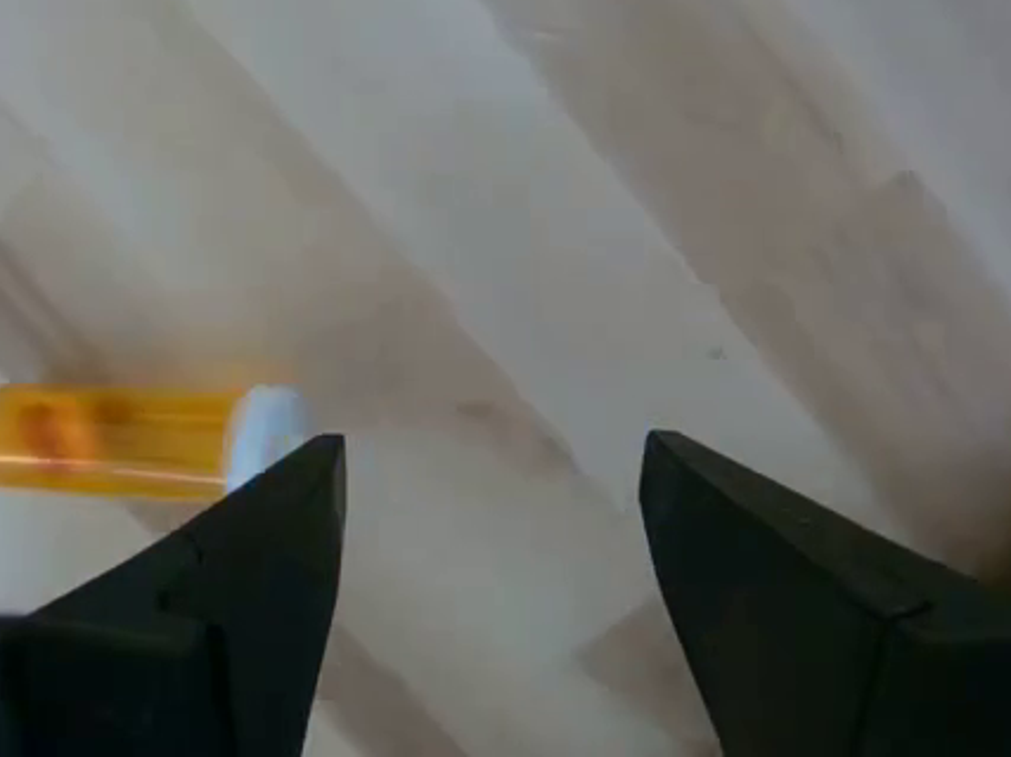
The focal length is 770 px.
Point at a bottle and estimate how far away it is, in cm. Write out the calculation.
Position in the image: (119, 441)
Edge pixels: (140, 389), (140, 495)
Apparent size = 495 - 389 = 106 px
Physical size ≈ 2.3 cm
Distance = focal length * physical size / apparent size = 770 * 2.3 / 106 = 16.7 cm
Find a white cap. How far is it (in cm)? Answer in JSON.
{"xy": [271, 422], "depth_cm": 15.6}
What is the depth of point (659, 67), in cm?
14.6
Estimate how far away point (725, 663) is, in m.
0.082
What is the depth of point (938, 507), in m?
0.162
